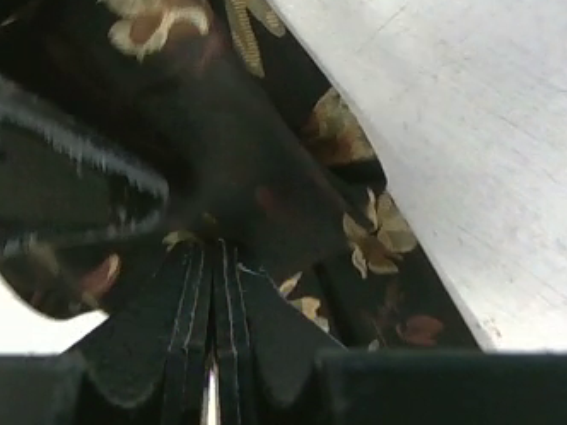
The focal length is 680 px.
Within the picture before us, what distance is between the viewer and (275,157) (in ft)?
0.474

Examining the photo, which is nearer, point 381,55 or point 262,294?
point 262,294

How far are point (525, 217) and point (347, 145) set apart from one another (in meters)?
0.053

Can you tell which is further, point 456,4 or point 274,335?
point 456,4

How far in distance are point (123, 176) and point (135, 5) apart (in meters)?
0.039

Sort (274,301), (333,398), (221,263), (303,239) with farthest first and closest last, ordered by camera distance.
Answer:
(303,239) → (221,263) → (274,301) → (333,398)

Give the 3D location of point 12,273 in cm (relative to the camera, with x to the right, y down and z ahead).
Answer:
(-6.9, 1.6, 16.7)

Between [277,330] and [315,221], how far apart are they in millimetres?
65

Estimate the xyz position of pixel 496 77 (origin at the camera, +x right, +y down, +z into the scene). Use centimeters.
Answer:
(5.2, -3.3, 16.9)

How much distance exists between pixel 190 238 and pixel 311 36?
61mm

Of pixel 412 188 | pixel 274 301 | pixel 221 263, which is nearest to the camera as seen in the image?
pixel 274 301

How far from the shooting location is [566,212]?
0.601 ft

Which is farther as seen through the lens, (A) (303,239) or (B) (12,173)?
(A) (303,239)

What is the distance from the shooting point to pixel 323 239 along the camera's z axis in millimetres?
157

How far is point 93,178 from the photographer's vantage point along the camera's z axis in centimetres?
11.3

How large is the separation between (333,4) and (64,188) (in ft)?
0.286

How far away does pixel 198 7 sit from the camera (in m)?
0.131

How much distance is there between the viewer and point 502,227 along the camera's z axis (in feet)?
0.615

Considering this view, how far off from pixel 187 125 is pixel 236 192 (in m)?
0.019

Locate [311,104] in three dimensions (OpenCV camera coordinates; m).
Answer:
(0.007, -0.027, 0.165)

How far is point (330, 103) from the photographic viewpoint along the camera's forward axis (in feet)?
0.549

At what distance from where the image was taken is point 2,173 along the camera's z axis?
0.106m

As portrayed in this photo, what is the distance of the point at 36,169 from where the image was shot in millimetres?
108
